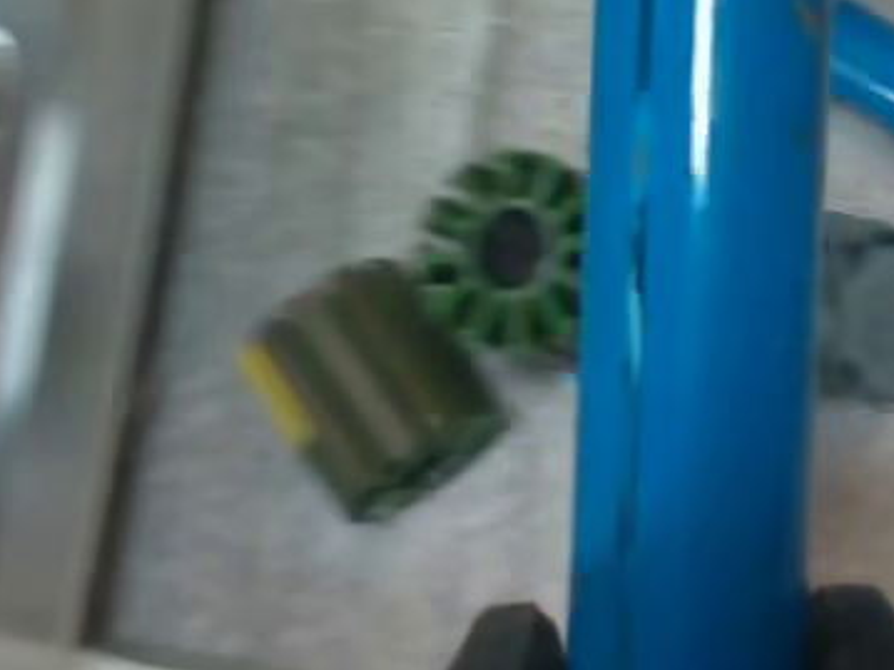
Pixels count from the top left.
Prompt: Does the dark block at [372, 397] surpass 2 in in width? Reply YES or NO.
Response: NO.

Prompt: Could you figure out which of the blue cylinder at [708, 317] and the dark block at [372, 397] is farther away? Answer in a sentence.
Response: Of the blue cylinder at [708, 317] and the dark block at [372, 397], the one sitting further away is the dark block.

